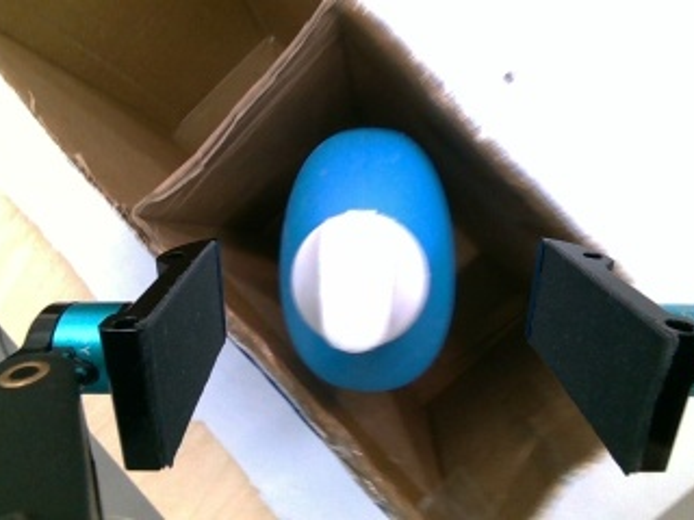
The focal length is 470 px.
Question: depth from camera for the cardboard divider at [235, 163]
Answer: I'd estimate 17.2 cm.

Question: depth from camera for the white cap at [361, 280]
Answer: I'd estimate 10.2 cm.

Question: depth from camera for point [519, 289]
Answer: I'd estimate 28.4 cm.

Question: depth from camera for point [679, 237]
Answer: I'd estimate 28.6 cm.

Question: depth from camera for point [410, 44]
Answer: I'd estimate 30.1 cm.

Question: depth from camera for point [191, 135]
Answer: I'd estimate 31.0 cm.

